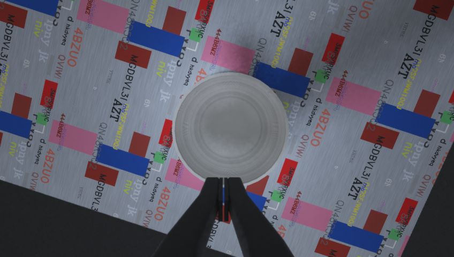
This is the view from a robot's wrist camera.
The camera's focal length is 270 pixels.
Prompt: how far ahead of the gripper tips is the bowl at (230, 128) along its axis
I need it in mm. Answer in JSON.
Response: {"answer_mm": 166}

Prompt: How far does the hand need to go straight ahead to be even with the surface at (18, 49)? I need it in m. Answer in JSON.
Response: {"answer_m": 0.186}

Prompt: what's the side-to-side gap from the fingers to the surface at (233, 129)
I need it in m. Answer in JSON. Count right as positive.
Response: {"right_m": 0.012}

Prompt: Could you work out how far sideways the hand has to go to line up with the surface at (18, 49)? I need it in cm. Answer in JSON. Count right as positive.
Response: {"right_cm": -24.8}

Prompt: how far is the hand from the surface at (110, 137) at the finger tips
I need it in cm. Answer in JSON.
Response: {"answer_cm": 22.7}

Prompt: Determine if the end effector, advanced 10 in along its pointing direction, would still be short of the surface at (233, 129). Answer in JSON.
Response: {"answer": false}

